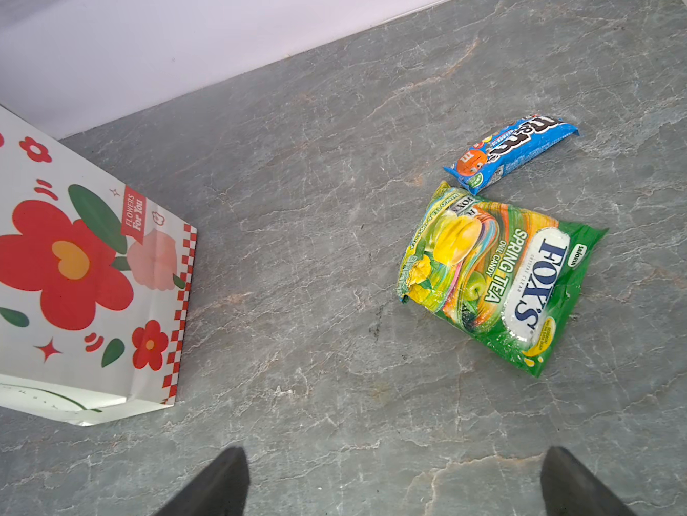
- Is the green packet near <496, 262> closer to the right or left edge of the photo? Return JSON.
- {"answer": "right"}
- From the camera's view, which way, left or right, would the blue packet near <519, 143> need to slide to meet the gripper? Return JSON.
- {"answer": "left"}
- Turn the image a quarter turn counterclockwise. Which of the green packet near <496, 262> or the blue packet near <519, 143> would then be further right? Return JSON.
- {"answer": "the green packet"}
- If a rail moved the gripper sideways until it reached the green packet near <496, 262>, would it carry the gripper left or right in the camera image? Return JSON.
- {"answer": "right"}
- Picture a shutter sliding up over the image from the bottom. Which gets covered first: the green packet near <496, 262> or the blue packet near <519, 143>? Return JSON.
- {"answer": "the green packet"}
